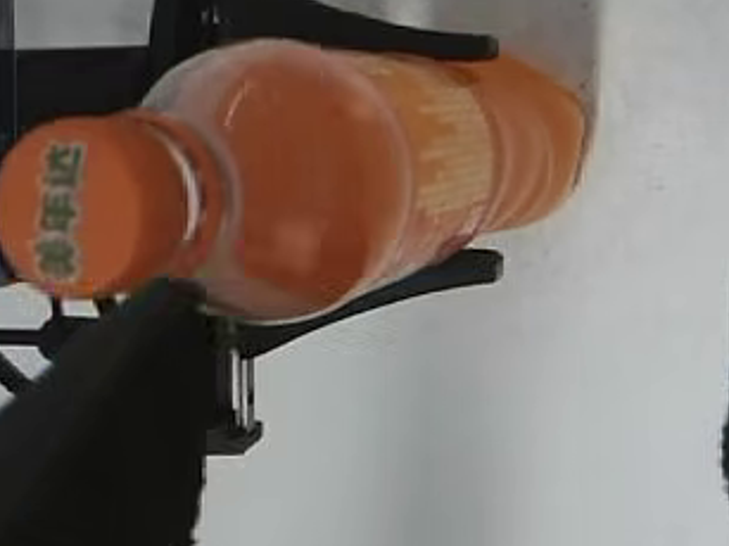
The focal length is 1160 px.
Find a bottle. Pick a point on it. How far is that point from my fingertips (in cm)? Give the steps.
Where the fingertips would meet: pixel (466, 364), depth ≈ 12.1 cm
Bottle: pixel (286, 174), depth ≈ 21.0 cm
Ahead = object depth - fingertip depth = 21.0 - 12.1 = 8.9 cm
Right of the fingertips ≈ -3.3 cm
Down from the fingertips ≈ -1.6 cm
Total distance = √(ahead² + right² + down²) = √(8.9² + (-3.3)² + (-1.6)²) = 9.6 cm
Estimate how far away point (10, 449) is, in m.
0.085
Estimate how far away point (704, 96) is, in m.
0.388
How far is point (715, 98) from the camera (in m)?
0.387
